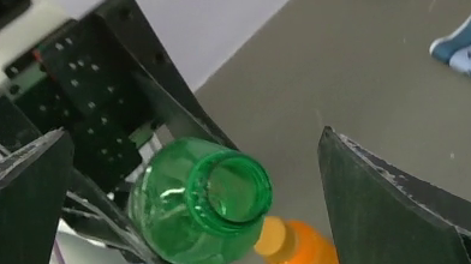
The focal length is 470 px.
From the tips of the fingers, how far forward along the approach axis is the orange bottle at (304, 258) (metres)? Number only.
=> 0.076
Does the orange bottle at (304, 258) appear on the left or right relative to the tool tip?
=> right
